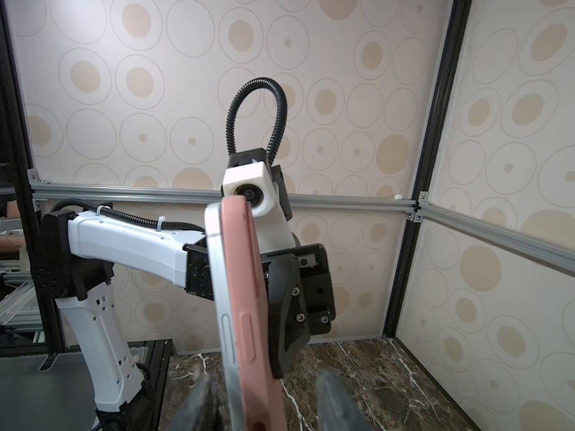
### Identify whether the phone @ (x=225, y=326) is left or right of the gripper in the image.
left

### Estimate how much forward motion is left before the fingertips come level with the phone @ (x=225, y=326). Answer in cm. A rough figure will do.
2 centimeters

